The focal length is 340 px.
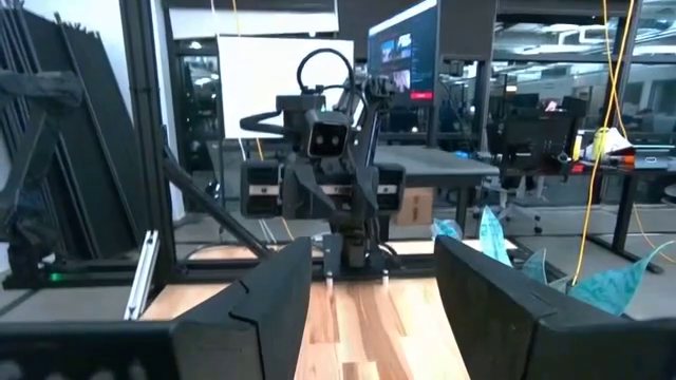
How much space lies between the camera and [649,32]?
3740mm

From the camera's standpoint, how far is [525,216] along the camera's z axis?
3.530m

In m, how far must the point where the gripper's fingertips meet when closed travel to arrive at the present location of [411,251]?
0.691

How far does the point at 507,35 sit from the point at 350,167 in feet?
13.522

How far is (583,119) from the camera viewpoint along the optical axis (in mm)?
2161

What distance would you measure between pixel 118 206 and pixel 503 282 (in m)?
3.222

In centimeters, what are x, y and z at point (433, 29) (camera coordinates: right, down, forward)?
(26.1, -46.9, 98.9)

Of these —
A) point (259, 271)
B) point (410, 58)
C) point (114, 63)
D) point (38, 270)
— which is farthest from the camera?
point (114, 63)

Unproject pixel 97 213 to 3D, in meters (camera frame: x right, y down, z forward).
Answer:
(-1.824, 0.173, 2.512)

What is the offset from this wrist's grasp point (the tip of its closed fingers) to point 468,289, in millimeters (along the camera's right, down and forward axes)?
(19, 5, -28)

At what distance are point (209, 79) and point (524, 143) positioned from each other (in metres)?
2.925

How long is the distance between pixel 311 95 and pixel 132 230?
299.7 centimetres

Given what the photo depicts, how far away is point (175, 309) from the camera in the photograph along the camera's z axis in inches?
22.10

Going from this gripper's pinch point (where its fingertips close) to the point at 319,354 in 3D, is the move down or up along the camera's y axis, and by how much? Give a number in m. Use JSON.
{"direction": "down", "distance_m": 0.203}

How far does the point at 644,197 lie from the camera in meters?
3.939

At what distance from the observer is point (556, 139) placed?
219.7 centimetres

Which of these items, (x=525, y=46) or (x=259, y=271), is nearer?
(x=259, y=271)

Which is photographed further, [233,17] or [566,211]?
[566,211]

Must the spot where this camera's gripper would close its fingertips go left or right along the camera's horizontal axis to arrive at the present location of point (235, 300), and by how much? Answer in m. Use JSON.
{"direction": "left", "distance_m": 0.031}

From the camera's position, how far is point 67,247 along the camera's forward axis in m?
2.431

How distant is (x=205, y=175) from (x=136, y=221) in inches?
37.80

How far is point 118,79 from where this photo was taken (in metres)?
2.797

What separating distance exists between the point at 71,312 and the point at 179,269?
170 millimetres

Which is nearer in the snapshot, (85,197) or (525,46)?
(85,197)

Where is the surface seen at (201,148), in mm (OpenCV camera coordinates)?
(-1501, -444, 3595)

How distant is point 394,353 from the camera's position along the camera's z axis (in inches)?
18.28

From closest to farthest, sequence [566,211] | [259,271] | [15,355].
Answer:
[15,355], [259,271], [566,211]
